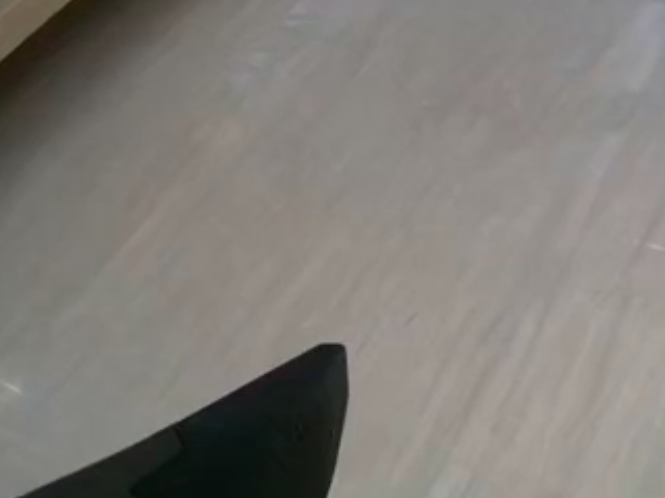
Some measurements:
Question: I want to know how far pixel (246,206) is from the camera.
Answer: 24.1cm

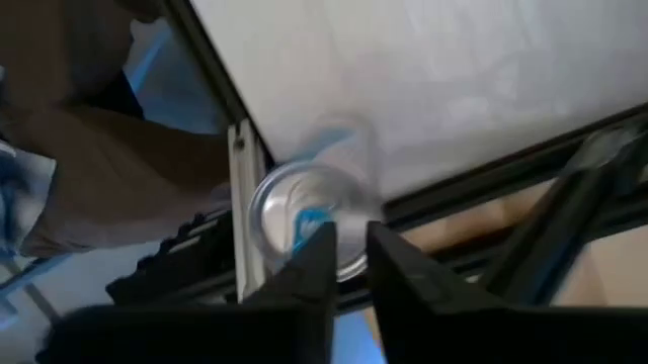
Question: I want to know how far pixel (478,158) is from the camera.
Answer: 23.3cm

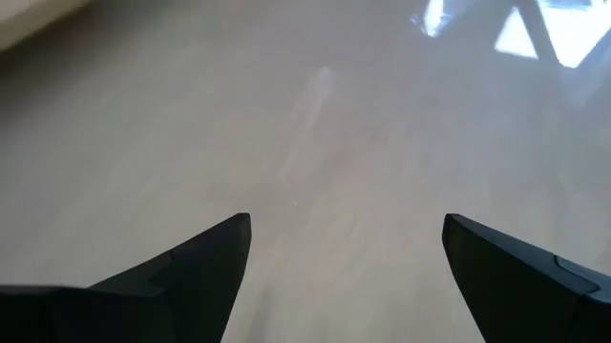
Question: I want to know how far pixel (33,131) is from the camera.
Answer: 18.9cm

